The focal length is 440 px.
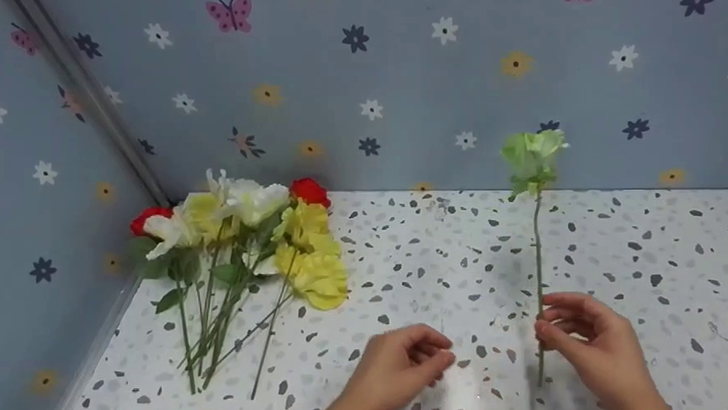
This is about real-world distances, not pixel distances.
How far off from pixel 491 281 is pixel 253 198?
0.397 meters

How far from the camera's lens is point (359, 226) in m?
0.770

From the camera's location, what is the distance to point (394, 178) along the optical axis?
0.815 meters

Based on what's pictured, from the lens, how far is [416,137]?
2.435 feet

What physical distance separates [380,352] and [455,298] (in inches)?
9.07

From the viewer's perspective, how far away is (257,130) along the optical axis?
0.781 metres

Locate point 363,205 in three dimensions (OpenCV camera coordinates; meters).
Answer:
(0.000, 0.002, 0.808)

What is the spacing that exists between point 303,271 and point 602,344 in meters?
0.426

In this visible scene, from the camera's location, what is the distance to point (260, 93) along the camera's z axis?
725 mm

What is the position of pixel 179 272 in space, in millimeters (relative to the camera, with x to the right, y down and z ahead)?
(-307, 114, 741)

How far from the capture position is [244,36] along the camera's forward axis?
2.182 ft

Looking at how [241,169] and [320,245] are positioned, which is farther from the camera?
[241,169]

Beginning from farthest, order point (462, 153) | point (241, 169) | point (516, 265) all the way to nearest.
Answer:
point (241, 169), point (462, 153), point (516, 265)

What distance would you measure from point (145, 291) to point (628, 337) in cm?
71.2

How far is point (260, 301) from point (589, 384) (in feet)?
1.580

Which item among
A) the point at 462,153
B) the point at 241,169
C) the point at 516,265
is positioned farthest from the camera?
the point at 241,169

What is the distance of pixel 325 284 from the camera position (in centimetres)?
66.7

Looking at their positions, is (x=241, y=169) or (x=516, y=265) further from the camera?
(x=241, y=169)

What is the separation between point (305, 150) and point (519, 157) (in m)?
0.407

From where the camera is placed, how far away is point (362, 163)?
0.793m

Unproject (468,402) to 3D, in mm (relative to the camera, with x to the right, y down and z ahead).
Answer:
(133, 252, 529)

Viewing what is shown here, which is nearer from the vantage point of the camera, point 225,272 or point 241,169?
point 225,272

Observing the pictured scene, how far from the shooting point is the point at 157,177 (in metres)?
0.870
